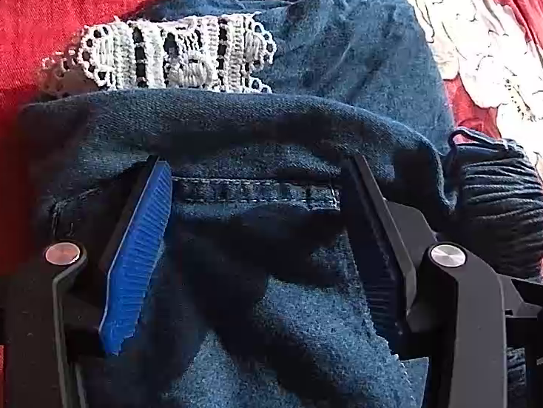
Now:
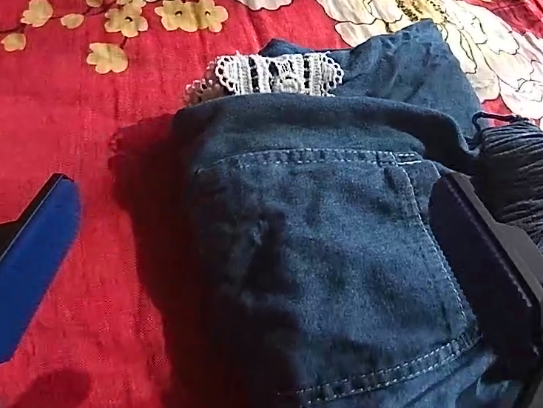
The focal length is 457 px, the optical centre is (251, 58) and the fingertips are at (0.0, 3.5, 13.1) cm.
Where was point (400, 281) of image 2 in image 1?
[339, 371]
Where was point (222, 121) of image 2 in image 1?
[88, 135]
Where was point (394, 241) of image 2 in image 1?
[328, 315]
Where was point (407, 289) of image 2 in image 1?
[350, 381]
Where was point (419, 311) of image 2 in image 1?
[367, 406]
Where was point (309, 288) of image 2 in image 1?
[214, 380]
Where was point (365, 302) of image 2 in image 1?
[291, 396]
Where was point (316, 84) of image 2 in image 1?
[235, 64]
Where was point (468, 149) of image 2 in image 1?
[444, 196]
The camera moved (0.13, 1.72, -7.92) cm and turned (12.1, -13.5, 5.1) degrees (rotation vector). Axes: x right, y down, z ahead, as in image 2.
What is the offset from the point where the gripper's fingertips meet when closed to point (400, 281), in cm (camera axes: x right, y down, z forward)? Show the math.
Match in image 1: (339, 371)
Lens distortion: too large to triangulate
Depth by eye ≈ 14.3 cm
Right of the camera ≈ 5.3 cm
Down from the camera ≈ 8.0 cm
Offset = (right, down, depth) − fingertips = (5.3, 8.0, 14.3) − (0.0, 3.5, 13.1) = (5.3, 4.5, 1.2) cm
Between the fingers? no
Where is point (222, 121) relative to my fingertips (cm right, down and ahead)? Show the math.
Match in image 1: (88, 135)
Lens distortion: small
Corrected for the turn = (88, 135) rotated by (-12.1, 13.5, -5.1) degrees = (208, 243)
Parallax in y = 243 − 121 = 122 px
Pixels from centre = 243 − 58 = 185 px
Depth = (focal length × move down − pixels from centre × move ahead) ÷ parallax = (457 × 1.72 − 185 × (-7.92)) ÷ 122 = (786.04 − (-1465.2)) ÷ 122 = 2251.24 ÷ 122 = 18.5 cm
Right of the camera = (x − centre x) × depth ÷ focal length = (222 − 251) × 18.5 ÷ 457 = -1.2 cm
Down from the camera = (y − centre y) × depth ÷ focal length = (121 − 58) × 18.5 ÷ 457 = 2.6 cm
Offset = (right, down, depth) − fingertips = (-1.2, 2.6, 18.5) − (0.0, 3.5, 13.1) = (-1.2, -0.9, 5.4) cm
Between the fingers? no
